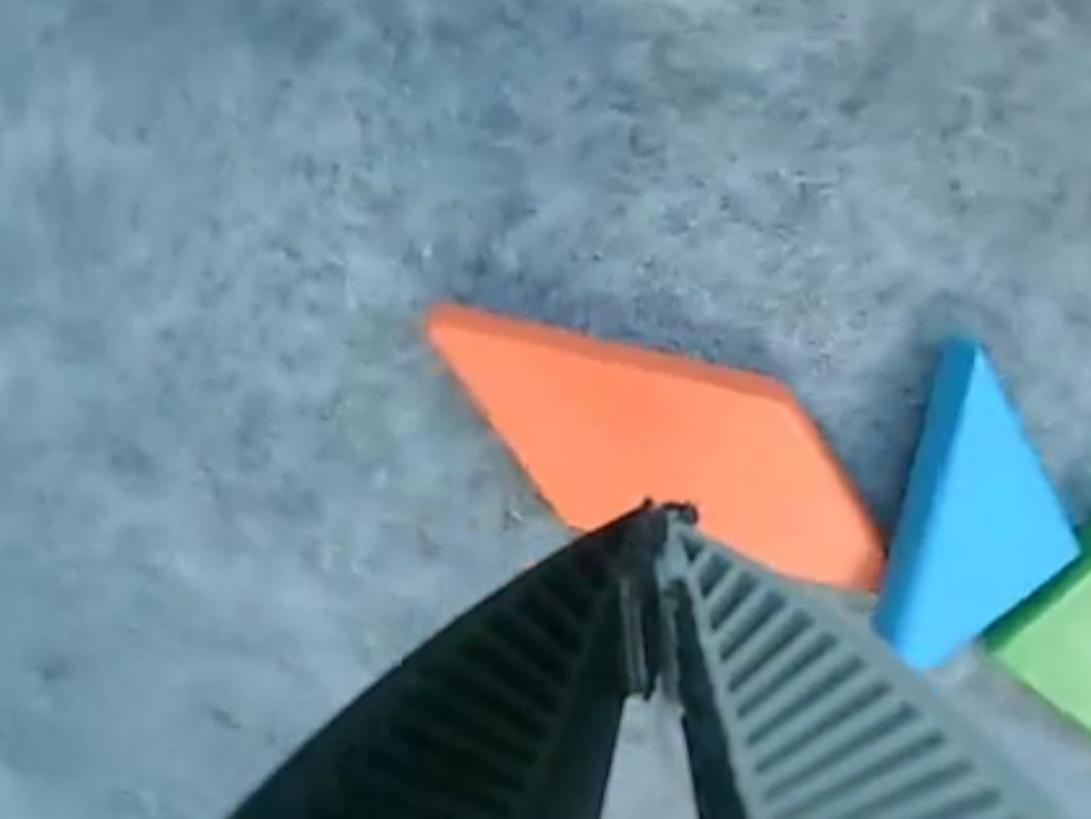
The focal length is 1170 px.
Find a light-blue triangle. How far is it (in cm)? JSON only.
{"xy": [983, 532], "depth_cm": 14.9}
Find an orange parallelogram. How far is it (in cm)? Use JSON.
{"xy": [615, 426], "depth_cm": 15.0}
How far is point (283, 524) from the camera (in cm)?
16.9
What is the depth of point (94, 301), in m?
0.157
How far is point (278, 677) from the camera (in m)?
0.179
